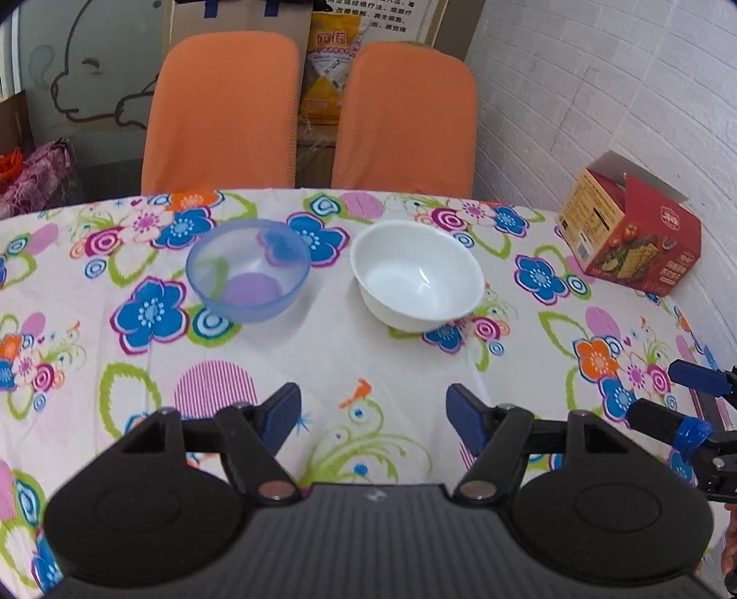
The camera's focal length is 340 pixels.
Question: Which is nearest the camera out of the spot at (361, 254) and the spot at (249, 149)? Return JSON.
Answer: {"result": "spot at (361, 254)"}

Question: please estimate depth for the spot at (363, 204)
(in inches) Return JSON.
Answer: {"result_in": 15.8}

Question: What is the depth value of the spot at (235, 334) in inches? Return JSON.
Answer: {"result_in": 10.0}

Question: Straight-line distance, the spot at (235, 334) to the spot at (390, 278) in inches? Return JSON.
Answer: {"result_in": 6.0}

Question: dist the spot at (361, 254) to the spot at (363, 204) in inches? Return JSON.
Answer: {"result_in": 5.4}

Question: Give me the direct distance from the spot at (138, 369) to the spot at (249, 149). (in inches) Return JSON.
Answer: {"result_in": 23.9}

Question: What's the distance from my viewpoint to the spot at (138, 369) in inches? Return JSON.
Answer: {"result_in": 8.4}

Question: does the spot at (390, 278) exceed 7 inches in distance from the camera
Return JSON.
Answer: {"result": true}

